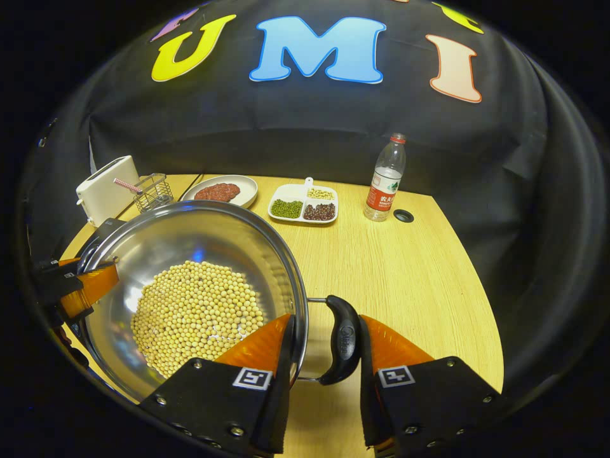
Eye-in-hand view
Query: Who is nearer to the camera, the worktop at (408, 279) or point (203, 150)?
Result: The worktop at (408, 279)
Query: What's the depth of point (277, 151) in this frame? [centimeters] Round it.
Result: 55 cm
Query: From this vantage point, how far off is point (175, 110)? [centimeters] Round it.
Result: 46 cm
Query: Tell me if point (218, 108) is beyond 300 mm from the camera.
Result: Yes
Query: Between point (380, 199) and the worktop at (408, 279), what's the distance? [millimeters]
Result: 202 mm
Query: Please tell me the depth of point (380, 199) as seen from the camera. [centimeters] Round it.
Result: 42 cm
